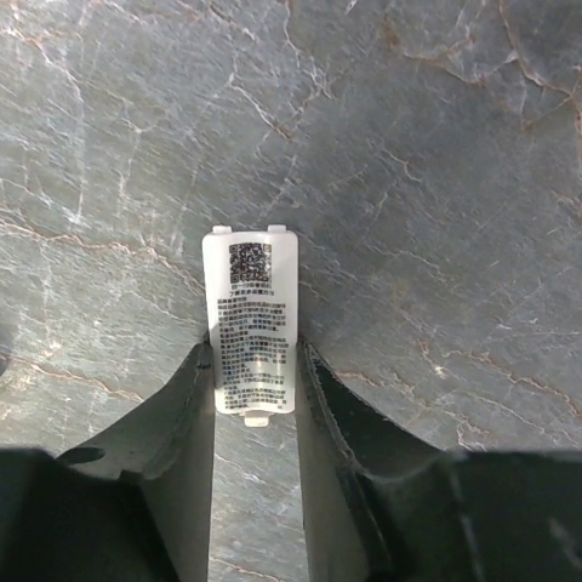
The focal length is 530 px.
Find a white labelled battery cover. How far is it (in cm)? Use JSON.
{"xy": [251, 281], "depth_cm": 13.6}
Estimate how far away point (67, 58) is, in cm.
10.9
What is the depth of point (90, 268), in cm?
13.7
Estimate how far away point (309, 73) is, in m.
0.111
